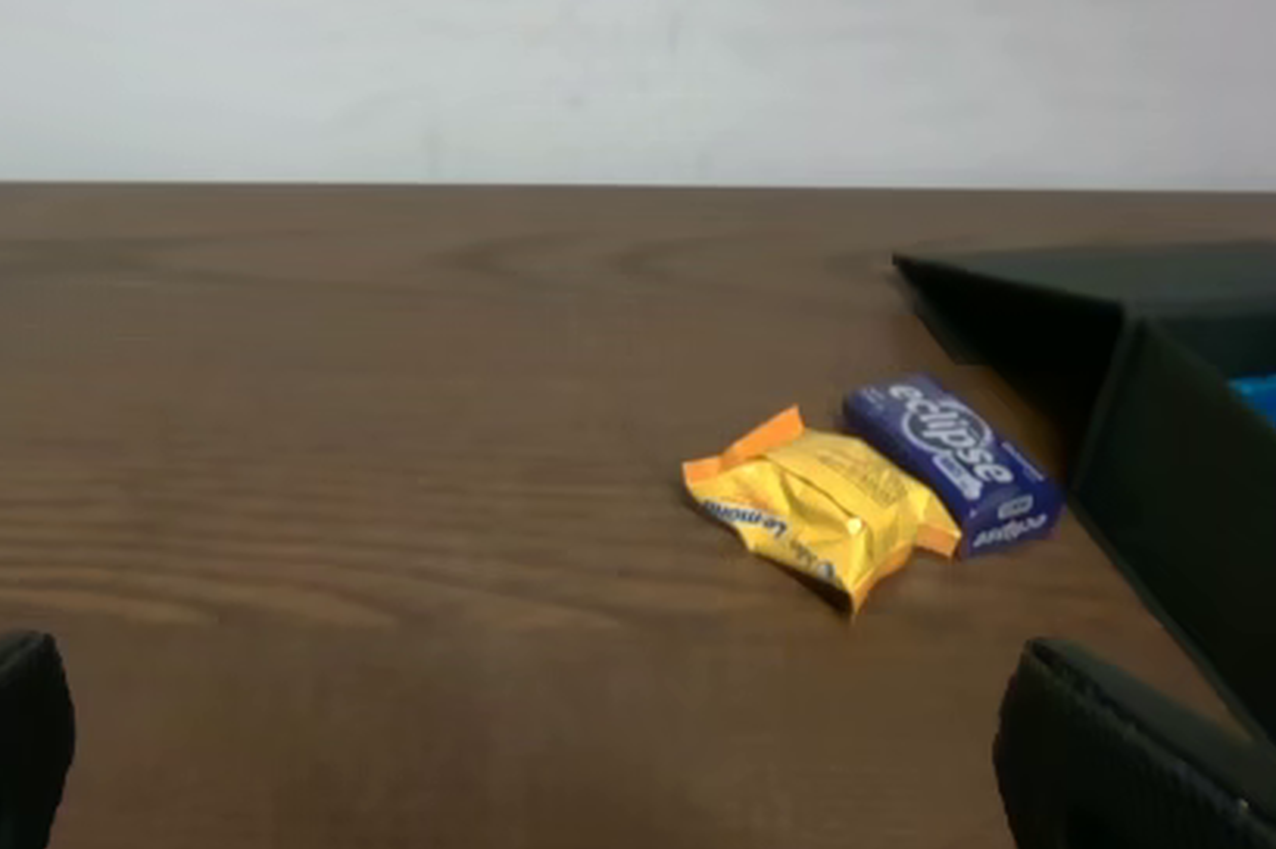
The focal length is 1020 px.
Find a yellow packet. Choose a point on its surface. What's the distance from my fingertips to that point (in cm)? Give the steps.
Where the fingertips would meet: at (515, 688), depth ≈ 9.5 cm
Yellow packet: at (818, 504), depth ≈ 32.9 cm
Ahead = object depth − fingertip depth = 32.9 − 9.5 = 23.4 cm
Right of the fingertips ≈ 9.6 cm
Down from the fingertips ≈ 2.3 cm
Total distance = √(ahead² + right² + down²) = √(23.4² + 9.6² + 2.3²) = 25.4 cm
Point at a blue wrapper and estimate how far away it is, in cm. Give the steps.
Position in the image: (915, 422)
Opposite edges: (887, 386), (1025, 539)
Size in pixels = √((1025 − 887)² + (539 − 386)²) = 206 px
Physical size ≈ 7.2 cm
Depth = focal length × physical size ÷ size in pixels = 1020 × 7.2 ÷ 206 = 35.7 cm
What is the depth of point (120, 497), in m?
0.369
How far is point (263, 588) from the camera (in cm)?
33.2
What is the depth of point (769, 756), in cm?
27.9
